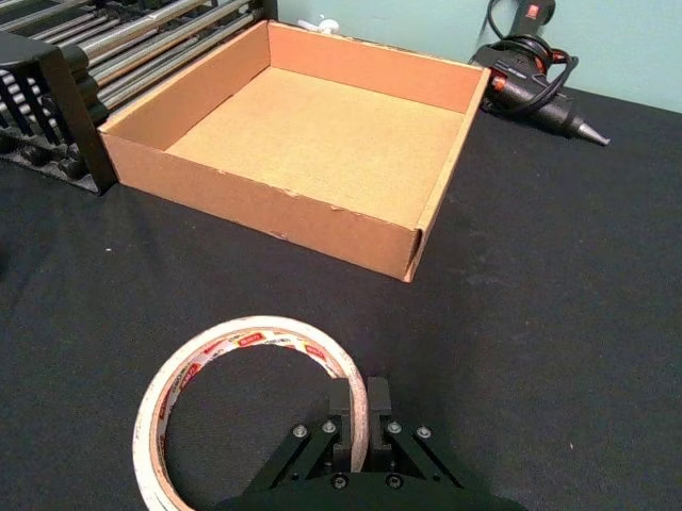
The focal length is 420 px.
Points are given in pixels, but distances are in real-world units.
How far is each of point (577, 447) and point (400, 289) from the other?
10.5cm

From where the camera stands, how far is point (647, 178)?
0.985 feet

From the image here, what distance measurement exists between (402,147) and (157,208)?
175 mm

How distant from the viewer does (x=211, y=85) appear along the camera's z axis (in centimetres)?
32.2

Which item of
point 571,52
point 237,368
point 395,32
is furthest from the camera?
point 395,32

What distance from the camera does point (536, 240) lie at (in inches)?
9.97

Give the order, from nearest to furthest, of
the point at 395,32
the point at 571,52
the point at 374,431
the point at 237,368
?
the point at 374,431 < the point at 237,368 < the point at 571,52 < the point at 395,32

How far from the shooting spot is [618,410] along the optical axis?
184 millimetres

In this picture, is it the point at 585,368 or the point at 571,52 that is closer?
the point at 585,368

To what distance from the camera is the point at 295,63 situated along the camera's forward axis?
0.38 metres

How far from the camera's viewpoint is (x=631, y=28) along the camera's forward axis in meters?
0.35

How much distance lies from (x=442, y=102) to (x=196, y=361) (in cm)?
28.3

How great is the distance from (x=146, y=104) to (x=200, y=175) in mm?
79

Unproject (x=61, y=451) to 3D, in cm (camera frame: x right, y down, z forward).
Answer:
(-11.1, 7.5, 16.3)

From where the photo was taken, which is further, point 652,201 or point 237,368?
point 652,201

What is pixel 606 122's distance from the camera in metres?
0.35

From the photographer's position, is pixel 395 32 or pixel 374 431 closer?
pixel 374 431

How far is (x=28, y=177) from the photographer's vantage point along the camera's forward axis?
0.27 meters

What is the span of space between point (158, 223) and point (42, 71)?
0.09 m

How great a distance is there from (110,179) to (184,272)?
9.4 cm

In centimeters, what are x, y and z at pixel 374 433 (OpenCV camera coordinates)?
(1.1, 6.3, 15.4)

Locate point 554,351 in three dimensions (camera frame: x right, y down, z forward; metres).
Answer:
(0.102, 0.044, 0.202)

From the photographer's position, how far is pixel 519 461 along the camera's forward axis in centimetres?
16.8
